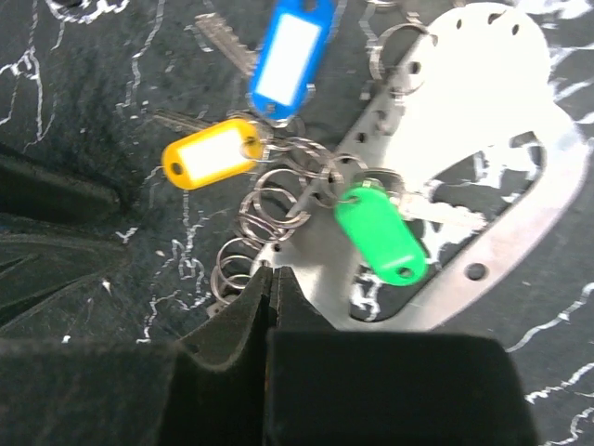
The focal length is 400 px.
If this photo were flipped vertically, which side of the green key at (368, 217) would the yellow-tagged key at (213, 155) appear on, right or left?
left
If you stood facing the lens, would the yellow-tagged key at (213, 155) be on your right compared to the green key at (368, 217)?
yes
